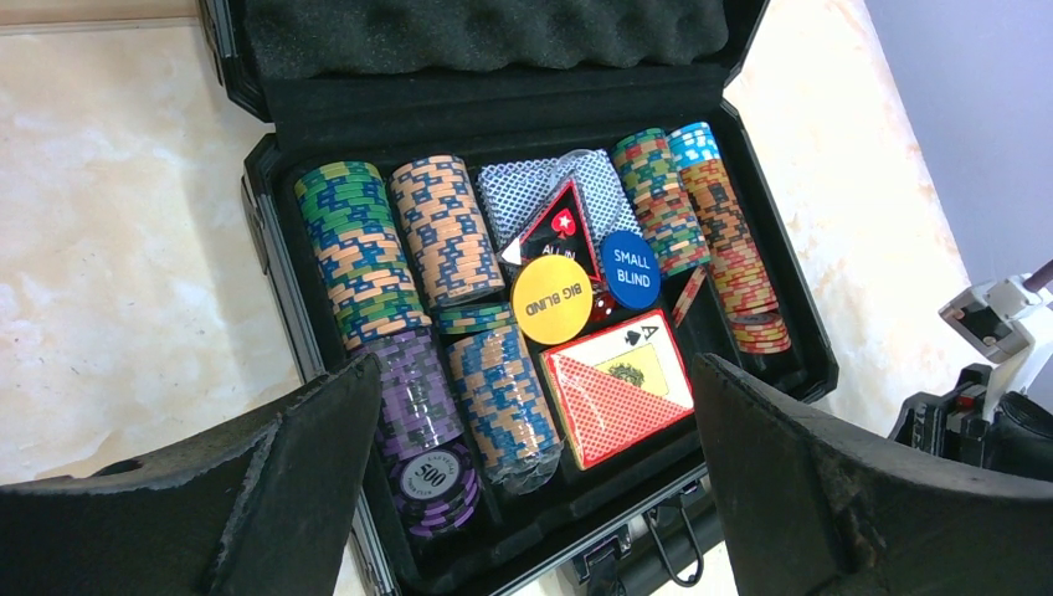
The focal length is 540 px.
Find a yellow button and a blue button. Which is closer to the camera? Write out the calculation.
Yellow button: pixel (554, 286), depth ≈ 28.4 cm
Blue button: pixel (626, 255), depth ≈ 32.1 cm
Compare the depths: 28.4 < 32.1
Closer: yellow button
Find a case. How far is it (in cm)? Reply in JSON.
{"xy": [539, 104], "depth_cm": 28.4}
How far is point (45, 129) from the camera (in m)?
0.225
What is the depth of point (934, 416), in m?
0.296
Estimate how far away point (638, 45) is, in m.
0.326
